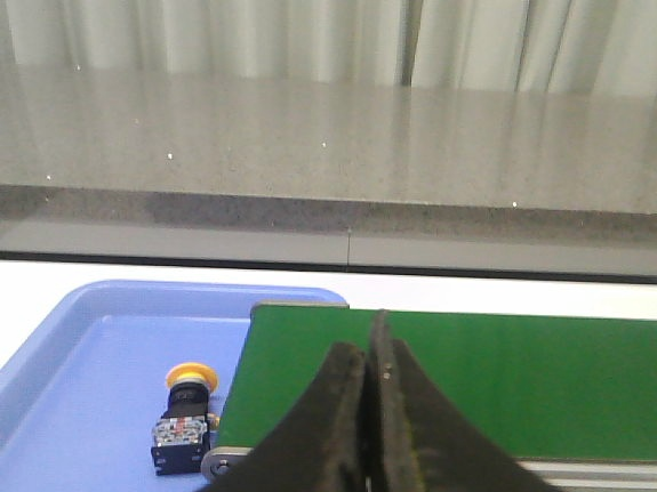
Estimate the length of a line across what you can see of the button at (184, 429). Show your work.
True size ≈ 8.2 cm
Edges: (172, 474), (202, 364)
Size in the image = √((202 − 172)² + (474 − 364)²) = 114 px
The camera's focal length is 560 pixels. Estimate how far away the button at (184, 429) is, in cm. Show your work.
Depth = focal length × true size ÷ size in the image = 560 × 8.2 ÷ 114 = 40.3 cm
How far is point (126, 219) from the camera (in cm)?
60.4
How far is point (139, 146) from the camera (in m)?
0.708
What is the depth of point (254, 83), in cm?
107.6
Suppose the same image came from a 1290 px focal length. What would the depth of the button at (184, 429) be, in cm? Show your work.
Depth = focal length × true size ÷ size in the image = 1290 × 8.2 ÷ 114 = 92.8 cm
